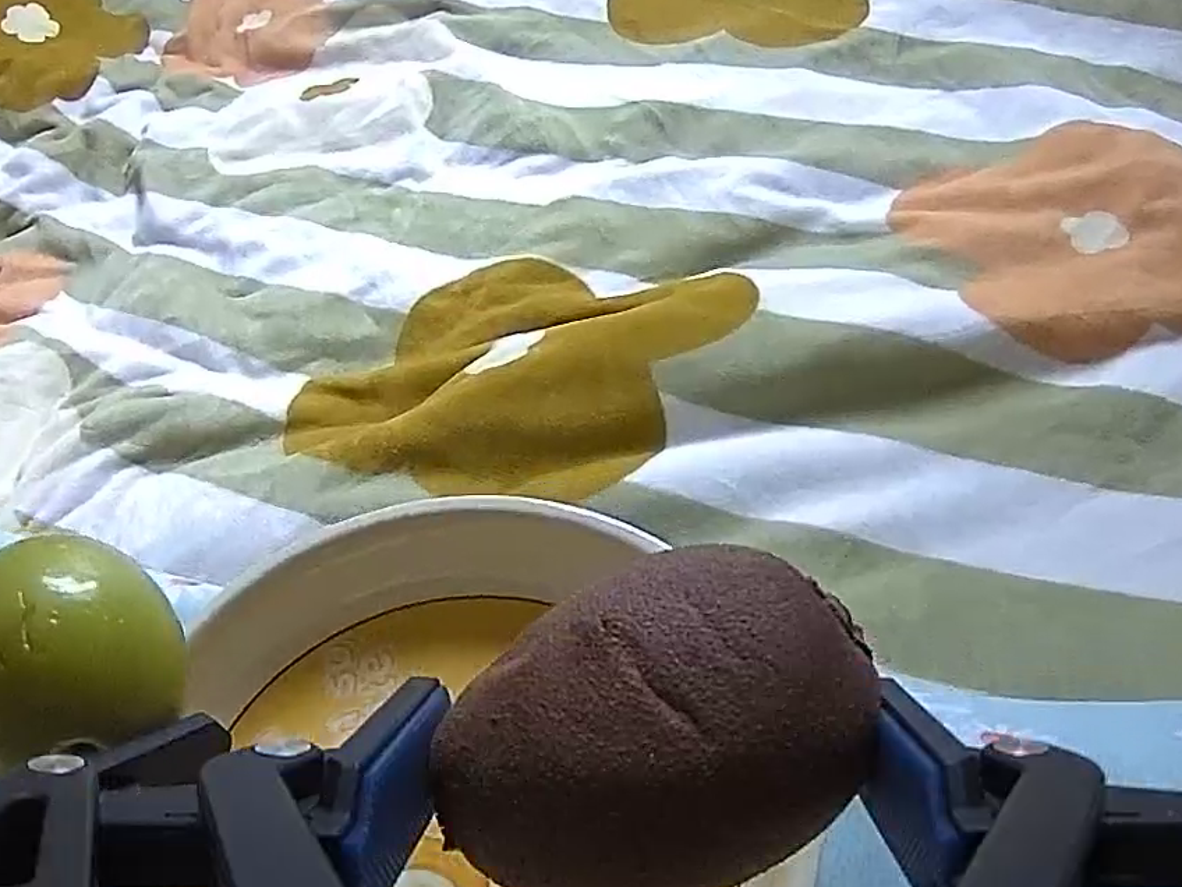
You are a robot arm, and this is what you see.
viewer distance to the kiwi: 11.5 cm
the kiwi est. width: 5.6 cm
